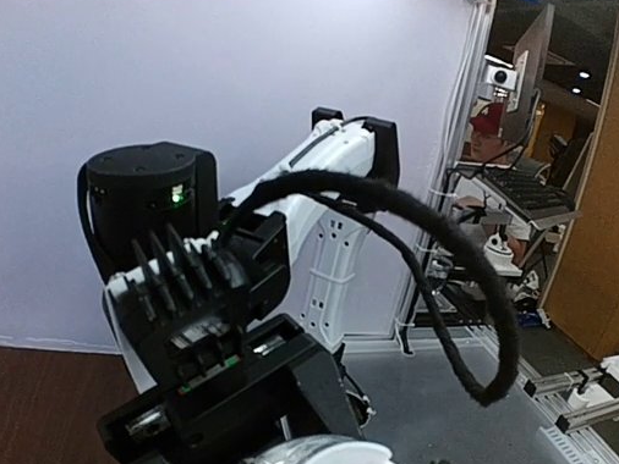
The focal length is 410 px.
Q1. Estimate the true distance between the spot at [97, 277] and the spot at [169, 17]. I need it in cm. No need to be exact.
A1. 45 cm

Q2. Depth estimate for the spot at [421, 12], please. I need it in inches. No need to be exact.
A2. 25 in

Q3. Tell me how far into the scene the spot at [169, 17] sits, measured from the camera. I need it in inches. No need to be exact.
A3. 22 in

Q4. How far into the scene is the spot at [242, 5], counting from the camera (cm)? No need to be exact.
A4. 57 cm

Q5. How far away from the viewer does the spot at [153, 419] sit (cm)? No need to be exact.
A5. 15 cm

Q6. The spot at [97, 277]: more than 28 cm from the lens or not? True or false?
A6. True

